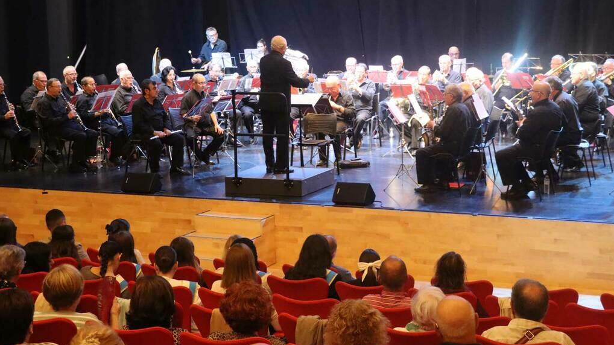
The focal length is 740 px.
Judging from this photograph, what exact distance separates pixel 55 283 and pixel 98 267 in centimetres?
115

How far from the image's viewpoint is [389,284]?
151 inches

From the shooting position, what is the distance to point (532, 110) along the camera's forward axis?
7.41 m

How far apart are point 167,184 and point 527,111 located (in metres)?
5.15

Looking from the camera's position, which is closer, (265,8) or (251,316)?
(251,316)

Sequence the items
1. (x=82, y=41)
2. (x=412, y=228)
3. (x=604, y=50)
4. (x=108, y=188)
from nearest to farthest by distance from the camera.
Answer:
(x=412, y=228)
(x=108, y=188)
(x=604, y=50)
(x=82, y=41)

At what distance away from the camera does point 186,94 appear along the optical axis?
959 cm

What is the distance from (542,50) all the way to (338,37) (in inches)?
158

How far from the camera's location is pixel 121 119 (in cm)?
975

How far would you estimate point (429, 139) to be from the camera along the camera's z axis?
8.92 metres

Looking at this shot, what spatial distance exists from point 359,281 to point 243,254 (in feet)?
2.88

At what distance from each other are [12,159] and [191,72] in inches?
222

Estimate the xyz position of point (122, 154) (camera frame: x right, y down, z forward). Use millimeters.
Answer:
(-2524, -243, 10063)

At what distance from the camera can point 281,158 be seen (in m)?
7.94

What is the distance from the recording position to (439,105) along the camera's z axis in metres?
10.2

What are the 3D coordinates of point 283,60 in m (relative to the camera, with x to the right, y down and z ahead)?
(-0.25, -1.19, 7.82)

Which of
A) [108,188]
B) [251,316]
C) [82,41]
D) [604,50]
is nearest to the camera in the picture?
[251,316]

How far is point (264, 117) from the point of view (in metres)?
8.00

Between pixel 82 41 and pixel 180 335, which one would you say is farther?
pixel 82 41

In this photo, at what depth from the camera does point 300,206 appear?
715 cm

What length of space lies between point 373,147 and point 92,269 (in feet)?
23.7

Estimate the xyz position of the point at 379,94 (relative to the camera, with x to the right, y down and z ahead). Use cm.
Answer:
(126, -134, 1274)

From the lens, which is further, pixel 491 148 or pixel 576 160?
pixel 491 148
